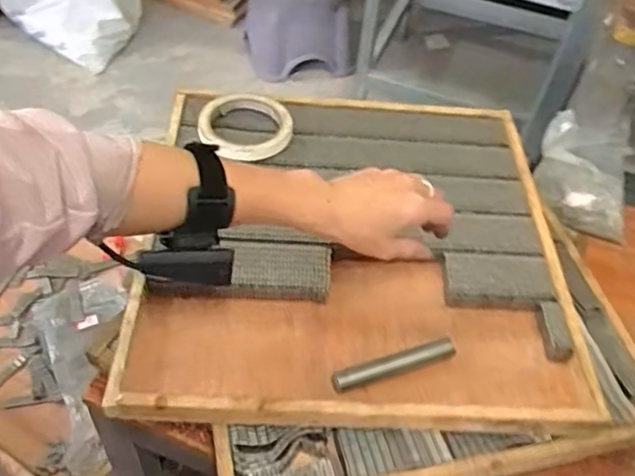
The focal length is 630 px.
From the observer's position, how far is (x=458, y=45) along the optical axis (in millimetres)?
2042

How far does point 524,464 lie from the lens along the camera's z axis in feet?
1.714

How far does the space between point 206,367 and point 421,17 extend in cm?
167.4

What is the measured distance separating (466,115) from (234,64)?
125.6 centimetres

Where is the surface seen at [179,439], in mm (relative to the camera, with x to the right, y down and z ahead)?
(-123, 180, 563)

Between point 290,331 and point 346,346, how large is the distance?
0.051 m

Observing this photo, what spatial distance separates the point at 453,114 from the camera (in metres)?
0.763

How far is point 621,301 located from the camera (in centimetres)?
69.6

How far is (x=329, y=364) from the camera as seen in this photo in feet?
1.773

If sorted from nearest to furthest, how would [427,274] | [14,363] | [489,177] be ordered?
[427,274]
[489,177]
[14,363]

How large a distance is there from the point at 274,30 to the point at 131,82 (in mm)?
451

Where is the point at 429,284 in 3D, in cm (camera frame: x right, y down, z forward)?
(10.6, 4.4, 59.8)

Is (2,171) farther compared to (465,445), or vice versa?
(465,445)

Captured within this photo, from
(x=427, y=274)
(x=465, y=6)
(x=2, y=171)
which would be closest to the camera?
(x=2, y=171)

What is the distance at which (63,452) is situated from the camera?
817 mm

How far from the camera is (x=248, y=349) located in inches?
21.32

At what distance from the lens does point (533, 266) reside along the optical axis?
61.1 centimetres

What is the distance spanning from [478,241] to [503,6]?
152.7cm

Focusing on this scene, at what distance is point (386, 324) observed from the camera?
0.571 meters

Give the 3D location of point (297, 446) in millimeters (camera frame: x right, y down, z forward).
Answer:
(-17, 171, 517)

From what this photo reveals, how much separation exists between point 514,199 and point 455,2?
1431mm

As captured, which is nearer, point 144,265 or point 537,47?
point 144,265

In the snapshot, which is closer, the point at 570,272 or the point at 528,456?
the point at 528,456
